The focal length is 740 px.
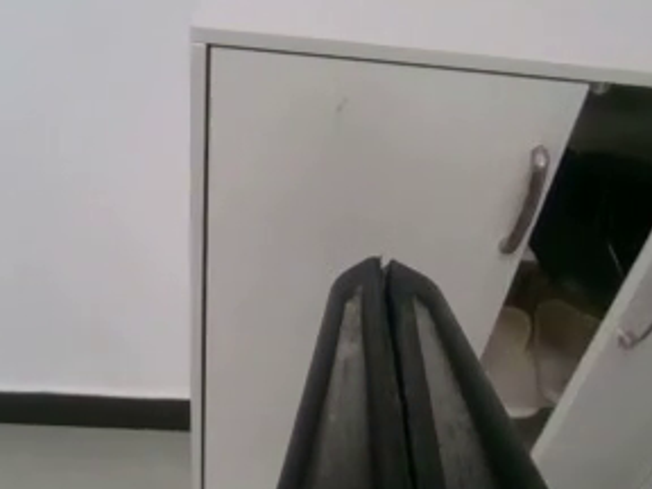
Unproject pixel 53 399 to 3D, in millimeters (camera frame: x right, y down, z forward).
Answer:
(-450, 254, 1195)

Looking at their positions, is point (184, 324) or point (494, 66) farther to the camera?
point (184, 324)

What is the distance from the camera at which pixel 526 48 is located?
21.58 inches

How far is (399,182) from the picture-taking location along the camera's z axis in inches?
23.29

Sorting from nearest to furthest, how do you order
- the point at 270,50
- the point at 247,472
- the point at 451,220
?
the point at 270,50
the point at 451,220
the point at 247,472

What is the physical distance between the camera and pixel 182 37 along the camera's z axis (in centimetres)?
83.7

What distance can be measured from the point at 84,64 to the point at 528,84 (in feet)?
1.721

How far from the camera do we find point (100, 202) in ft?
3.183

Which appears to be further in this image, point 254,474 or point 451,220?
point 254,474

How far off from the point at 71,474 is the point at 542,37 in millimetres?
991

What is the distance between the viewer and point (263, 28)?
0.508 metres

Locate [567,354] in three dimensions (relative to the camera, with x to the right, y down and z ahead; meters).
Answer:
(0.317, 0.145, 0.972)

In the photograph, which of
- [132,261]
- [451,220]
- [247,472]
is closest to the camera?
[451,220]

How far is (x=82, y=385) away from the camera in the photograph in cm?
119.3

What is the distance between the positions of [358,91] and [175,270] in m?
0.578

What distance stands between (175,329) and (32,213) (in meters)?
0.271

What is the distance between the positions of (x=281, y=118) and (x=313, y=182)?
61mm

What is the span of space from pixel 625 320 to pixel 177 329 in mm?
723

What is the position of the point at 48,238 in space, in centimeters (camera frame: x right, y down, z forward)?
(-37.5, -0.7, 100.0)

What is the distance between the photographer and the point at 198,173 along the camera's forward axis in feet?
1.841

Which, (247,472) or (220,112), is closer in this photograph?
(220,112)

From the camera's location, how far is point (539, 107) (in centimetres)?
56.1

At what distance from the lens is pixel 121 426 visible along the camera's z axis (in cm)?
124.8
